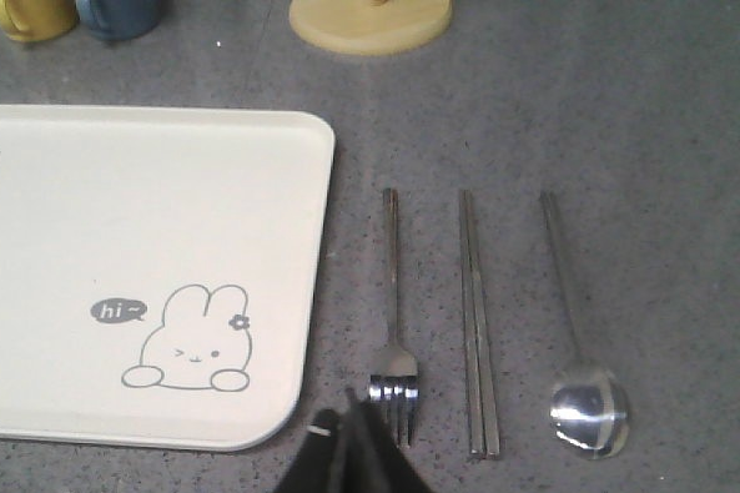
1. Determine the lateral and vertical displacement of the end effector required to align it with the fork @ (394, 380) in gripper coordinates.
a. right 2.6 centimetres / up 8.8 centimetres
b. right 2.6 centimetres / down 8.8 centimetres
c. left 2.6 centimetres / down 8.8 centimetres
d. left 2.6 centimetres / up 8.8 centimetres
b
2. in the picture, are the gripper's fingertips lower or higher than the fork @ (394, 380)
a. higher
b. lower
b
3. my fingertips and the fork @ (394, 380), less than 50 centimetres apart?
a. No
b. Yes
b
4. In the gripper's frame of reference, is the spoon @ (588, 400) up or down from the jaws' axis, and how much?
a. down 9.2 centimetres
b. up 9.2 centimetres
a
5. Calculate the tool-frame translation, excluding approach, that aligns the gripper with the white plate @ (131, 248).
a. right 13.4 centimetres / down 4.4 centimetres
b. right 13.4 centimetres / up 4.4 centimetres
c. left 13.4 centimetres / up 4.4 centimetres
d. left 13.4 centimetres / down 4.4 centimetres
d
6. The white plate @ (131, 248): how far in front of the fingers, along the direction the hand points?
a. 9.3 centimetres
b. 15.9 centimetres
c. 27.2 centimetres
c
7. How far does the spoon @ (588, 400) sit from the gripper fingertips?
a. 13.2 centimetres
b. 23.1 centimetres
b
